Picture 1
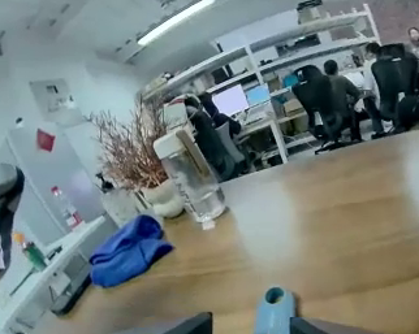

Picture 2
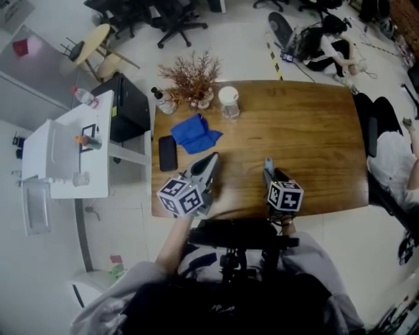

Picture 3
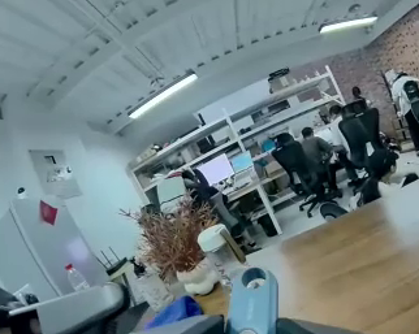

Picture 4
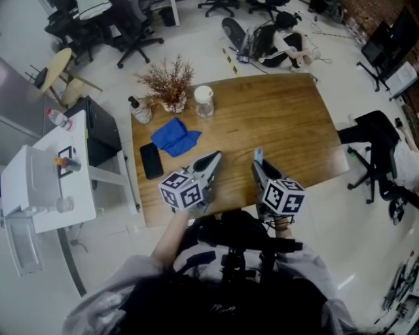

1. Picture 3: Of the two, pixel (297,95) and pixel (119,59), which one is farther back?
pixel (297,95)
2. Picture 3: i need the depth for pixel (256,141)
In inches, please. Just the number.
134.0
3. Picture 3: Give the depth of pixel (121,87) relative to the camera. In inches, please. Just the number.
118.6
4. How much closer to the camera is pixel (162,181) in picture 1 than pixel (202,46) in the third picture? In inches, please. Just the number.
97.6
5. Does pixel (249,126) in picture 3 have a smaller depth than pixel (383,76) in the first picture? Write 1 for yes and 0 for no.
0
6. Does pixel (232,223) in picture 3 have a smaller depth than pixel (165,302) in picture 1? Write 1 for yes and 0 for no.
0
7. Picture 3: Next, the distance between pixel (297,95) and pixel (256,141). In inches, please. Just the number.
46.2
